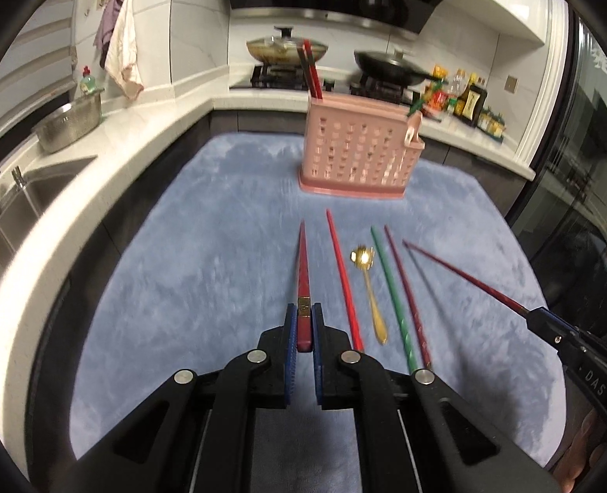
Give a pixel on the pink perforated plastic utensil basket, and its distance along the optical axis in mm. (357, 151), 315mm
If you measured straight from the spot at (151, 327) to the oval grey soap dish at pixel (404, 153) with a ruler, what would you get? This photo doesn't show any oval grey soap dish.
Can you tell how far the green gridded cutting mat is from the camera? I can't see the green gridded cutting mat here.
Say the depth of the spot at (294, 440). 151mm.
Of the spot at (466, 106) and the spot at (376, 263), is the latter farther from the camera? Nope.
